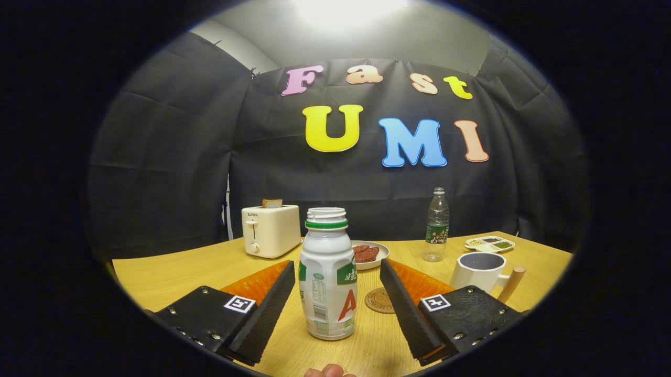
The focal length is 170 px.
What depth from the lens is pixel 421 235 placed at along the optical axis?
0.752m

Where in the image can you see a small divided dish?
(490, 243)

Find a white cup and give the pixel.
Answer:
(479, 269)

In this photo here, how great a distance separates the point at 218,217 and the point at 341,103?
3.089 ft

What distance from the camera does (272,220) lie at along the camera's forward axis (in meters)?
0.403

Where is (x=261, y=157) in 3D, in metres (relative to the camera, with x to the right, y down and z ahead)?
(-0.412, -0.225, 0.817)

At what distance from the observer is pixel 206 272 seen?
24.8cm

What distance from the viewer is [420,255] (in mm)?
443

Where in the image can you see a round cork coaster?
(378, 301)

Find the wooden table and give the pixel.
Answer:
(173, 275)

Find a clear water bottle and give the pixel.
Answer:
(436, 225)

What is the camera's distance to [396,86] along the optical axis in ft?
2.612

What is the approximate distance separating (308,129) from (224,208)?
0.649 metres

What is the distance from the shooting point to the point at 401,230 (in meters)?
0.765

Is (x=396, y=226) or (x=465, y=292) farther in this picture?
(x=396, y=226)

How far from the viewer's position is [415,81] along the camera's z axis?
2.553 feet

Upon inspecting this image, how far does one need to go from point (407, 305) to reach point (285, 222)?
43.9cm

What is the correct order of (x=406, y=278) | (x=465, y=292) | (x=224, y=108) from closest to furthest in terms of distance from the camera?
(x=465, y=292) → (x=406, y=278) → (x=224, y=108)

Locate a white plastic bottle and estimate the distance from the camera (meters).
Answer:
[327,275], 0.120 meters

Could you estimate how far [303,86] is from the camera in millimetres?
840

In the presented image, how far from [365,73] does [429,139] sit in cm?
63.1

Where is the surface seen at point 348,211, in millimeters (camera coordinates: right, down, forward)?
(39, 88, 792)

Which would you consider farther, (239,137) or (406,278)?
(239,137)
